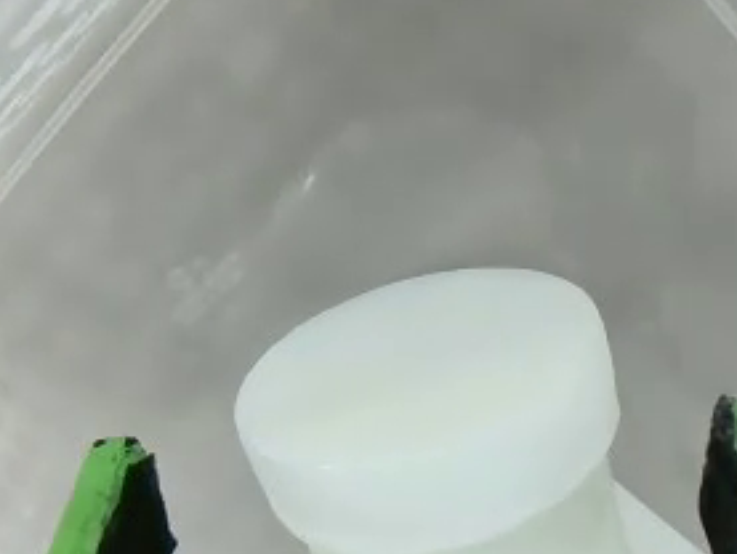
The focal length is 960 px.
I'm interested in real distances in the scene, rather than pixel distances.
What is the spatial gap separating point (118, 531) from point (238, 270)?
0.05 metres

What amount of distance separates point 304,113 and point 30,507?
0.10 m

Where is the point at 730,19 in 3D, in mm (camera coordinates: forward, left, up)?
(136, -55, 39)

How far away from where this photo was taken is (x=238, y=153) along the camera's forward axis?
0.15m

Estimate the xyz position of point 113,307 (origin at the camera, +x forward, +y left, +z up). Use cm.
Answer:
(16.3, 4.4, -0.6)

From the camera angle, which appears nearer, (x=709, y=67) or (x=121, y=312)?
(x=709, y=67)

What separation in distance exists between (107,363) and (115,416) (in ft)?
0.04

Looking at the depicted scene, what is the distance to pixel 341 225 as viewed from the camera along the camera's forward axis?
155mm

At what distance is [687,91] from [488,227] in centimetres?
3.9

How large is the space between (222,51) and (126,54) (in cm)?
1.5

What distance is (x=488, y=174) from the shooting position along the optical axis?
150mm

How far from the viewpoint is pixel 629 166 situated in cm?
15.0

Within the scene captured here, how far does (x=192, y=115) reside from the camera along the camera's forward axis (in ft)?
0.47

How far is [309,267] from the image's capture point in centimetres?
15.9

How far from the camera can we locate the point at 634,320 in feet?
0.54

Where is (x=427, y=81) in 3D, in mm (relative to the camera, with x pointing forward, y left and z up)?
(142, -9, 29)

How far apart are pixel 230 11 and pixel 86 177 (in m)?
0.04

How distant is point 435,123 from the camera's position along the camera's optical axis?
146 mm

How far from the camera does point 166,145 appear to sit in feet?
0.48

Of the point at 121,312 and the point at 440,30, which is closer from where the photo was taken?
the point at 440,30
